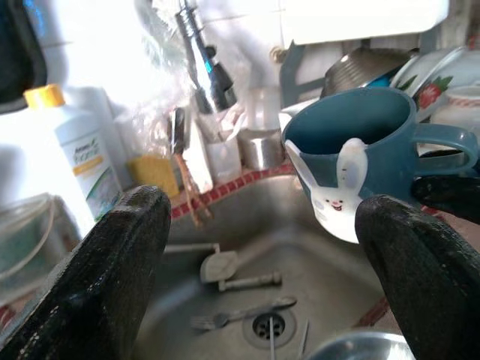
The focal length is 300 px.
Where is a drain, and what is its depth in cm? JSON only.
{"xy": [260, 325], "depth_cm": 47.5}
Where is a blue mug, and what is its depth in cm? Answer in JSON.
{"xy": [350, 142], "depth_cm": 16.5}
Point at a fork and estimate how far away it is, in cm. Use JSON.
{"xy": [215, 322], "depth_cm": 48.5}
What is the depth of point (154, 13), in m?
0.383
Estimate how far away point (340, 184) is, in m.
0.182
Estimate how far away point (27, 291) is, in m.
0.372
